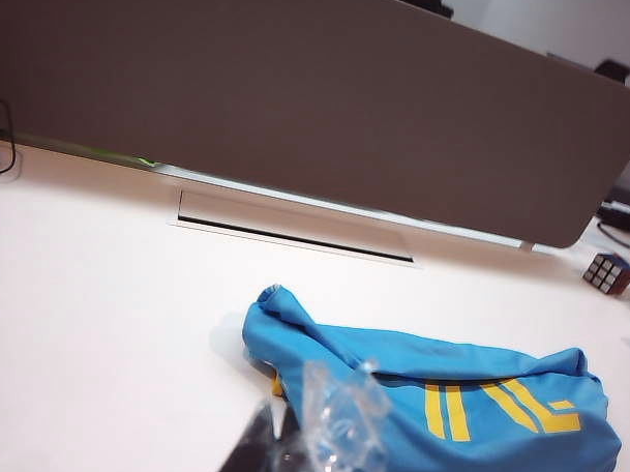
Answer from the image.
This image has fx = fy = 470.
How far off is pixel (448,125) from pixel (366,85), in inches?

6.3 inches

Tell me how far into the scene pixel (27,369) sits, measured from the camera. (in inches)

14.8 inches

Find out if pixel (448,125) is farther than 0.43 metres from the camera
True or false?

True

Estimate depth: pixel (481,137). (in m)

0.787 metres

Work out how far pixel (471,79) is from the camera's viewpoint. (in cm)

72.6 centimetres

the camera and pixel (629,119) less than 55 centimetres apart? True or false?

False

